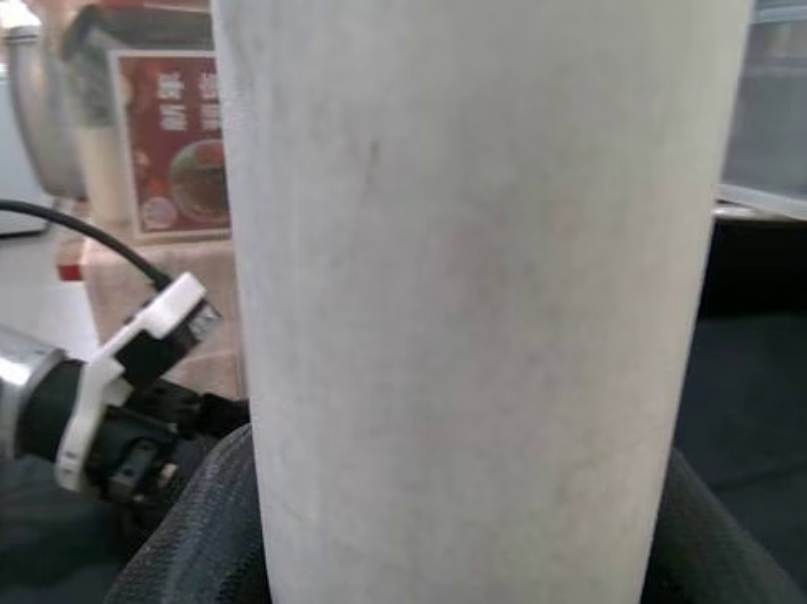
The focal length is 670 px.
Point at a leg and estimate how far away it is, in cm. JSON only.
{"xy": [484, 352], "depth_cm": 5.0}
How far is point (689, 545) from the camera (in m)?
0.064
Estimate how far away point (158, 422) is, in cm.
30.6
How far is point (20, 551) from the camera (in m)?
0.292
